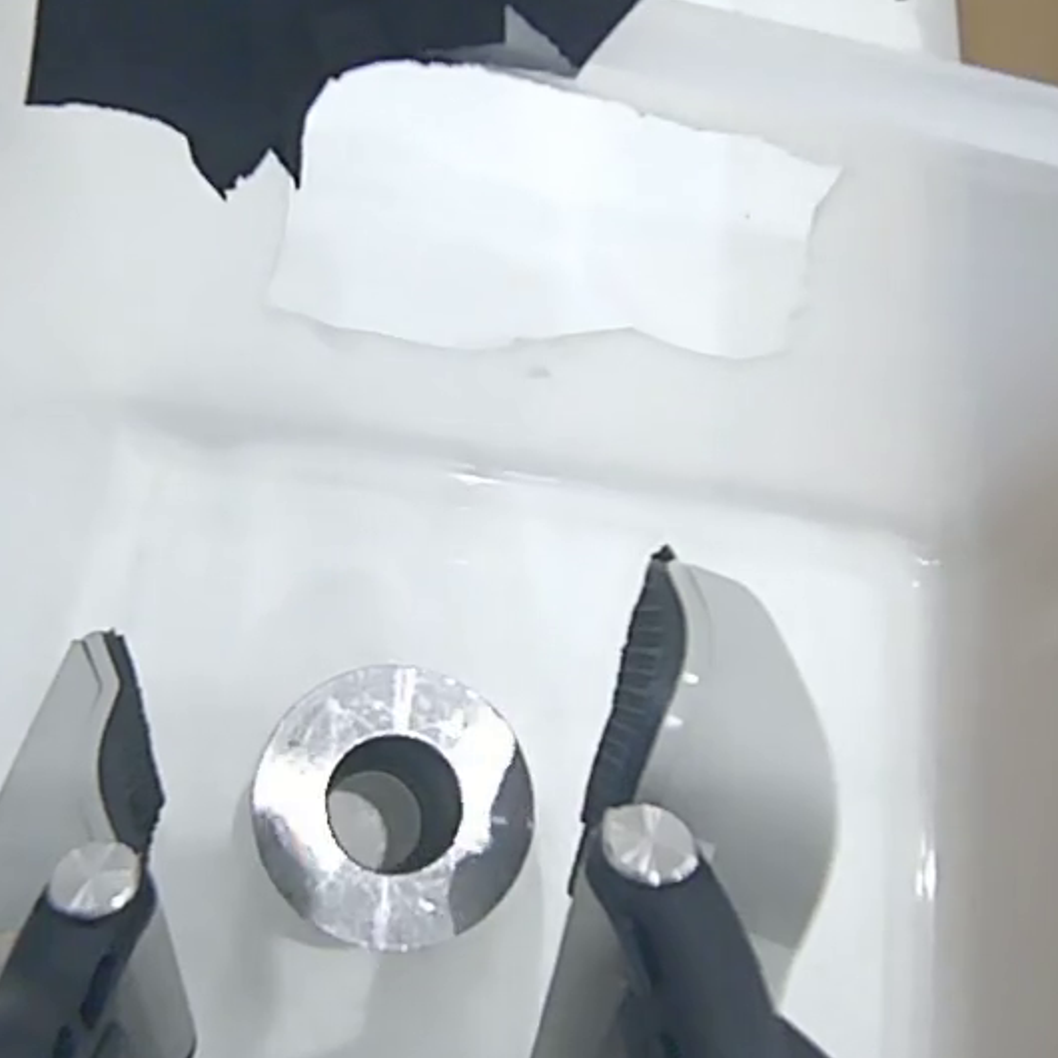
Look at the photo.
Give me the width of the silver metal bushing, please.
approximately 37 mm

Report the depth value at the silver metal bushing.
approximately 139 mm

